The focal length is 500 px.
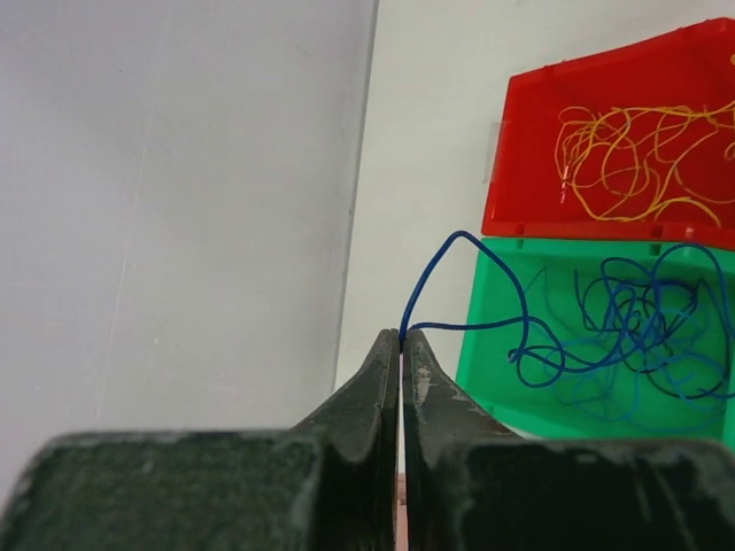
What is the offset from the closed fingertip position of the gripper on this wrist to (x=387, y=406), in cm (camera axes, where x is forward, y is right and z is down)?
(-6.0, -0.7, 0.4)

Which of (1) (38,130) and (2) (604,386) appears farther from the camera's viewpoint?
(1) (38,130)

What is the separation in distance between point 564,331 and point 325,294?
1.083ft

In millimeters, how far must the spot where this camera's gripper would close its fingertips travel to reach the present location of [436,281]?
346

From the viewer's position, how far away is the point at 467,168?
1.577ft

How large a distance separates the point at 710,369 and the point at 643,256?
94mm

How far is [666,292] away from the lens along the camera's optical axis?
303 mm

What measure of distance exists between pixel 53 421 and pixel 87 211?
0.623ft

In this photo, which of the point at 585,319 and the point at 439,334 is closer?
the point at 585,319

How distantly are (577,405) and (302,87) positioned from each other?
1.608 feet

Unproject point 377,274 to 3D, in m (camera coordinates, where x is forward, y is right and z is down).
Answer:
(0.567, 0.012, -0.001)

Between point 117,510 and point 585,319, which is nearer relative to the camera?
point 117,510

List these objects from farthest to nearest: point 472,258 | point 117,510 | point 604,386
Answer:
point 472,258 > point 604,386 > point 117,510

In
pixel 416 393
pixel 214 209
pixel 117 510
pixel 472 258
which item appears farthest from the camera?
pixel 214 209

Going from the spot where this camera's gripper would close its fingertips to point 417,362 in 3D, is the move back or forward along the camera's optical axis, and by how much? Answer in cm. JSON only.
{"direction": "back", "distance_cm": 3.6}

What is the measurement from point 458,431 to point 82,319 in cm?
48.2

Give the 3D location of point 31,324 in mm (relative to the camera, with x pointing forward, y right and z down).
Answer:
(450, -288, 42)

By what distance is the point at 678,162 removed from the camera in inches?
11.38

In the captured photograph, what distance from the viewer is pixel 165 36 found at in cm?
53.1

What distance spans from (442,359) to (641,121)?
0.260 meters

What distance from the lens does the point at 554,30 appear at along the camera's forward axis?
0.423 metres

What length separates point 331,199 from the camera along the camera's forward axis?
2.100 ft

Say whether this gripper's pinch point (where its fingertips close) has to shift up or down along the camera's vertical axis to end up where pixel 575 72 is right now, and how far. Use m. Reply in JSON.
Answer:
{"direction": "up", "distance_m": 0.152}

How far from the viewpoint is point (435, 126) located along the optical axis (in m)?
0.529

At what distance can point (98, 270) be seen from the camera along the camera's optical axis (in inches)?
19.01

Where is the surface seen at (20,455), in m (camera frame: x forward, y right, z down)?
(0.441, -0.291, 0.152)

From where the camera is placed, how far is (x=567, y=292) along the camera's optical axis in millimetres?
366
